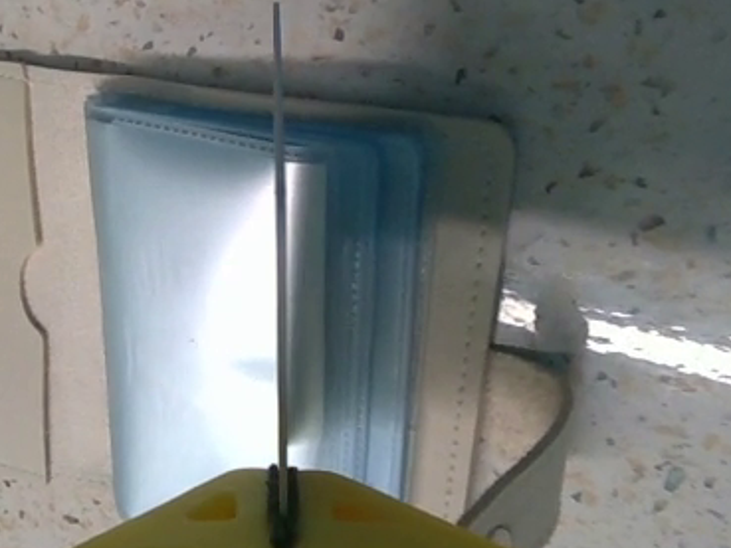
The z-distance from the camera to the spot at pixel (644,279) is 0.130m.
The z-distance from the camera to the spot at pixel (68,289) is 0.177m.
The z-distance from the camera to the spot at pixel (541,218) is 0.132m.
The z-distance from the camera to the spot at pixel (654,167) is 0.123m.
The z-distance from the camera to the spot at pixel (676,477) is 0.141m.
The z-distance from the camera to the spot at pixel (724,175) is 0.120m.
